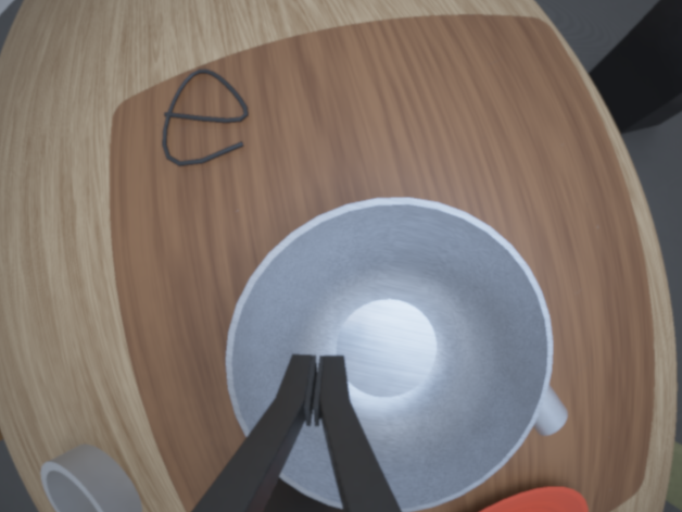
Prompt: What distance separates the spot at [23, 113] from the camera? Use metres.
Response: Around 0.24 metres.

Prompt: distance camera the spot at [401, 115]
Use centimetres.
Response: Around 21 centimetres.

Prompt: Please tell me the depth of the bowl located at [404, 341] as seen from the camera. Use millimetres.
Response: Around 190 millimetres.

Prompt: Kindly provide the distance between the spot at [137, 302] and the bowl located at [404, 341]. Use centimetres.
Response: Around 19 centimetres.

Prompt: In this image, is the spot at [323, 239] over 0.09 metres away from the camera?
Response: Yes.

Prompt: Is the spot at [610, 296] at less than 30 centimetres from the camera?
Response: Yes.

